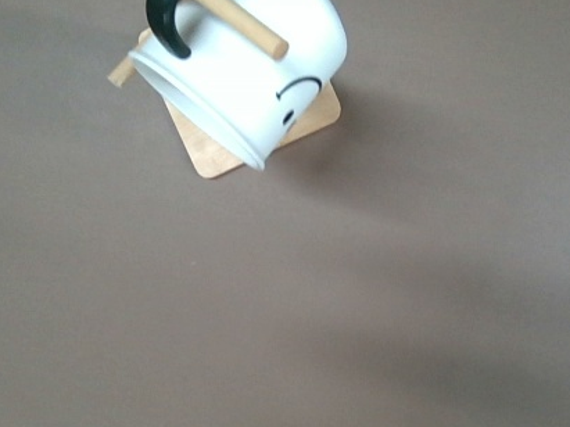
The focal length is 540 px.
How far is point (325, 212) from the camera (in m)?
0.561
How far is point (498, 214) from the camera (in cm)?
55.4
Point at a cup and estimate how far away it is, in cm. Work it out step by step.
Pixel: (244, 96)
Edge pixels: (200, 6), (311, 100)
Span in the image = √((311 - 200)² + (100 - 6)²) = 145 px
Actual span ≈ 7.5 cm
Depth = focal length · actual span / span in the image = 540 · 7.5 / 145 = 27.9 cm
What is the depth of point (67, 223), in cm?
57.3
